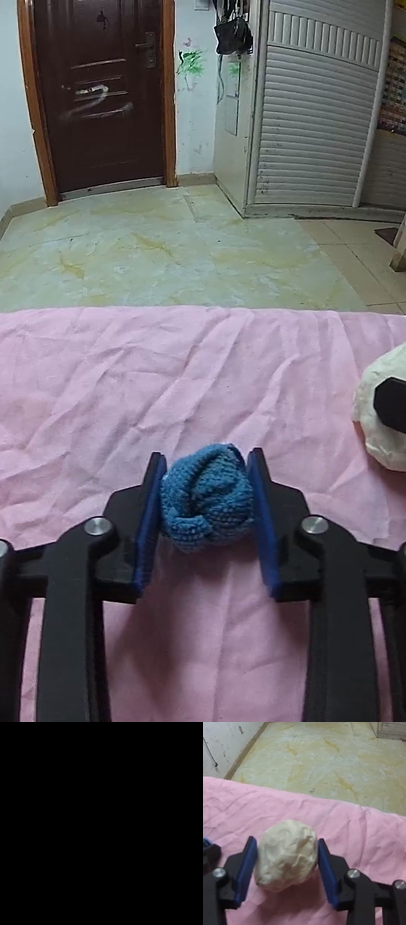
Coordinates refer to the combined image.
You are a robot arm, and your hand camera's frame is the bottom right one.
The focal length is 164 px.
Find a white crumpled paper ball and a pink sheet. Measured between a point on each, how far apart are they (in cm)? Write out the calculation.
White crumpled paper ball: at (286, 859), depth: about 9.6 cm
Pink sheet: at (402, 849), depth: about 11.2 cm
Difference across the image: about 10.2 cm
Depth difference = 11.2 - 9.6 = 1.6 cm
Straight-line distance = sqrt(difference across the image^2 + depth difference^2) = sqrt(10.2^2 + 1.6^2) = 10.3 cm
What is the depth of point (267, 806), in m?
0.178
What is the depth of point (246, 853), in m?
0.095
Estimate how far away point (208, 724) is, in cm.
114.0
